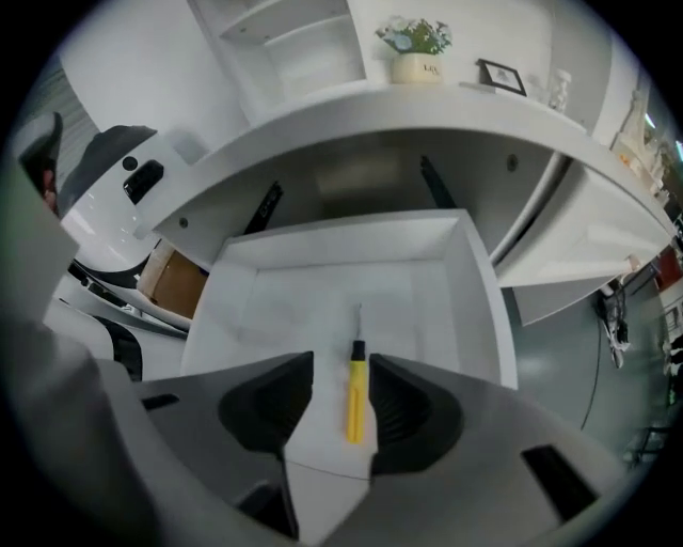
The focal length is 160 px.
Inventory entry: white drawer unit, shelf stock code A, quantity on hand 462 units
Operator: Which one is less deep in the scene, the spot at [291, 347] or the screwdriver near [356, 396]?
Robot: The screwdriver near [356, 396]
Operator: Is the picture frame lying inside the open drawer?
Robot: No, the picture frame is standing on the white surface above the drawer.
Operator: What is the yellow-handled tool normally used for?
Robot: It is normally used for turning screws.
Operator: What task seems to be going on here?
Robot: The gripper seems to be picking up a tool from an open drawer or putting it there.
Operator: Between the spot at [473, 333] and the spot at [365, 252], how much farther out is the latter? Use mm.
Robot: 84 millimeters
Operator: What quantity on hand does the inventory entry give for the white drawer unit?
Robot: 462 units
